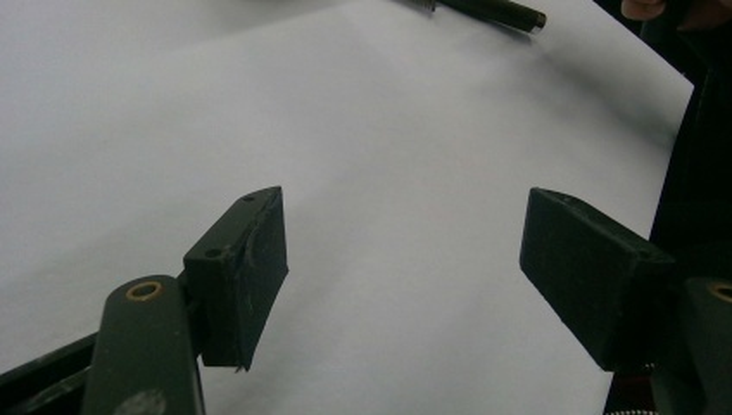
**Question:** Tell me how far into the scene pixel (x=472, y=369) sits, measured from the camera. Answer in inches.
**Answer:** about 6.6 in

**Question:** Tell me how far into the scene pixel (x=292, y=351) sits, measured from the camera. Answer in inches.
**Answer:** about 5.7 in

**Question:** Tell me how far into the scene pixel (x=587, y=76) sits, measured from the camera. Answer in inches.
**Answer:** about 14.1 in

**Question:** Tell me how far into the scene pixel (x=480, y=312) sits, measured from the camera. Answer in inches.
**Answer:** about 7.3 in

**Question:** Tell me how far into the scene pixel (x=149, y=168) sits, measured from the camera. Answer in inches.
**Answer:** about 6.2 in

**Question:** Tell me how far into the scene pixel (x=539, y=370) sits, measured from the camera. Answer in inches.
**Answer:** about 7.1 in

